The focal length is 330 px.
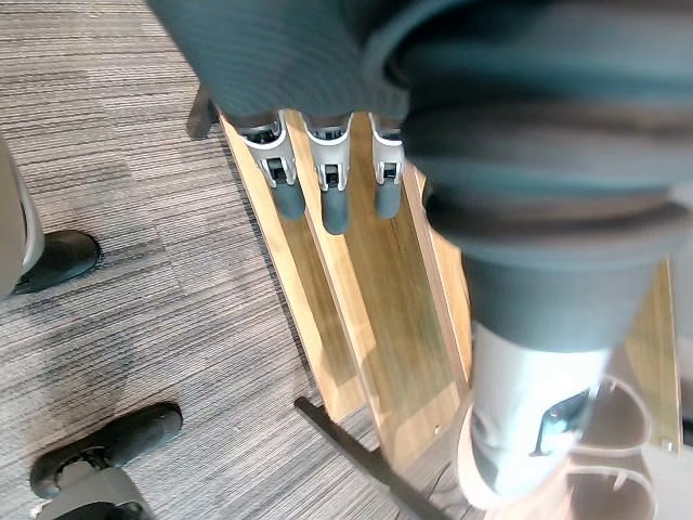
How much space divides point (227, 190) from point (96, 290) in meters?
0.242

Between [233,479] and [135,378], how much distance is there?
0.807 feet

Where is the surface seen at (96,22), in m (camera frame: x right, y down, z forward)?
(-0.372, -0.352, 0.461)

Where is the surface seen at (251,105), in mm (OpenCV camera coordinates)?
(-23, -35, 71)

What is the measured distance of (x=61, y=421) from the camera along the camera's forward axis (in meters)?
0.441

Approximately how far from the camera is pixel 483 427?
0.205 feet

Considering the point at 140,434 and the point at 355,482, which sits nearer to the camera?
the point at 140,434

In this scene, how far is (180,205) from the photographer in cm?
51.9

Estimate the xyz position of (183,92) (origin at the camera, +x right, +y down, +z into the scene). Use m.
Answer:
(-0.274, -0.279, 0.518)

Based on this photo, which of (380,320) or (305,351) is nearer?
(380,320)

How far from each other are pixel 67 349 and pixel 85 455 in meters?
0.143

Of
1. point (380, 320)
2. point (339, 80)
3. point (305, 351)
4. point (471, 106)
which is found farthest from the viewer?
point (305, 351)

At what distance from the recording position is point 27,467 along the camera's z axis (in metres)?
0.418

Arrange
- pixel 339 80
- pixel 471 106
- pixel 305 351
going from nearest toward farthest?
pixel 471 106 → pixel 339 80 → pixel 305 351

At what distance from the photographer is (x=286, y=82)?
63 millimetres

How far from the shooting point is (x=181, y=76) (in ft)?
1.694

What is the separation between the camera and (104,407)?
47.0 cm

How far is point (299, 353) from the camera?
635mm

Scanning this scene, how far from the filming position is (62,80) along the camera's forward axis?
1.452 feet

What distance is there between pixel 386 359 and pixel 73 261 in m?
0.433

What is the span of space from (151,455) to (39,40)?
0.609m

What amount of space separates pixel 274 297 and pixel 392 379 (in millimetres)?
288

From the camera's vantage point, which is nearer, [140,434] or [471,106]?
[471,106]
